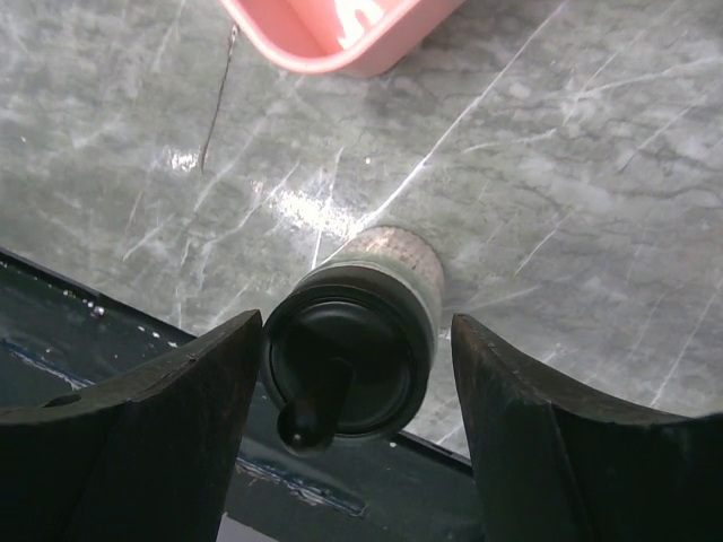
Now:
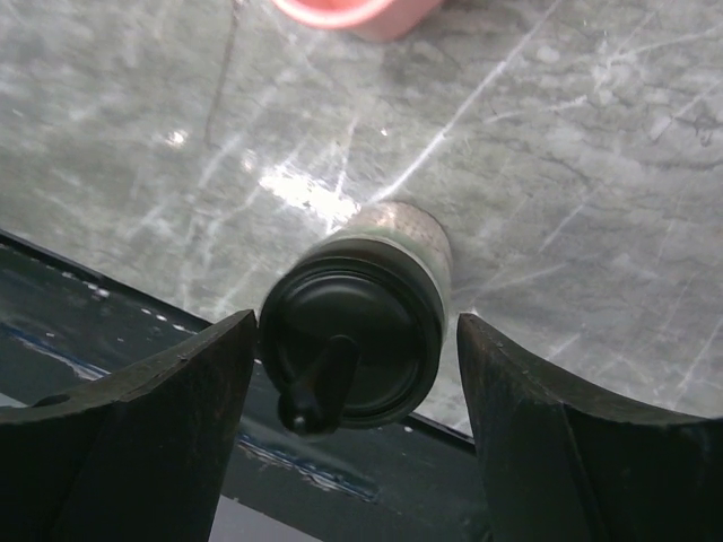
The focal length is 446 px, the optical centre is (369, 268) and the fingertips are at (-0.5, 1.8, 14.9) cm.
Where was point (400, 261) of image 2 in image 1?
[390, 287]
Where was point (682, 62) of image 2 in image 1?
[643, 99]
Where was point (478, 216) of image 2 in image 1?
[457, 240]
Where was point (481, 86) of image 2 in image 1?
[458, 119]
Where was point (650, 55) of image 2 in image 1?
[613, 93]
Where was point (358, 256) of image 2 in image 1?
[351, 284]
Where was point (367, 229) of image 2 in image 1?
[359, 256]
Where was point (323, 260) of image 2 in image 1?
[319, 287]
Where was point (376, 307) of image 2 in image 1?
[369, 330]
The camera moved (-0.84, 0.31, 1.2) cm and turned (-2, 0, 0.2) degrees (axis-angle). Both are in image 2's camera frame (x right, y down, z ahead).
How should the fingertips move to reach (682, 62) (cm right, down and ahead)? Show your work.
In image 1: (643, 99)
Lens distortion: small
Corrected for the turn = (643, 99) rotated by (2, 0, -0.2) degrees = (646, 80)
Shift in x = 646 - 682 = -36 px
Pixels from centre = 646 - 369 = 277 px
Depth = (focal length * move right - pixels from centre * move ahead) / shift = (446 * (-0.84) - 277 * 1.2) / (-36) = (-374.64 - 332.4) / (-36) = -707.04 / (-36) = 19.6 cm
Right of the camera ~ 14.0 cm
Down from the camera ~ -9.2 cm
Offset = (right, down, depth) - fingertips = (14.0, -9.2, 19.6) - (-0.5, 1.8, 14.9) = (14.5, -11.0, 4.7) cm
Would closing now pinch that exact spot? no
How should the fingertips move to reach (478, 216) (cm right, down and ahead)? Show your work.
In image 1: (457, 240)
Lens distortion: small
Corrected for the turn = (457, 240) rotated by (2, 0, -0.2) degrees = (457, 224)
Shift in x = 457 - 478 = -21 px
Pixels from centre = 457 - 369 = 88 px
Depth = (focal length * move right - pixels from centre * move ahead) / shift = (446 * (-0.84) - 88 * 1.2) / (-21) = (-374.64 - 105.6) / (-21) = -480.24 / (-21) = 22.9 cm
Right of the camera = (x - centre x) * depth / focal length = (478 - 369) * 22.9 / 446 = 5.6 cm
Down from the camera = (y - centre y) * depth / focal length = (216 - 268) * 22.9 / 446 = -2.7 cm
Offset = (right, down, depth) - fingertips = (5.6, -2.7, 22.9) - (-0.5, 1.8, 14.9) = (6.1, -4.5, 8.0) cm
Would closing now pinch that exact spot? no
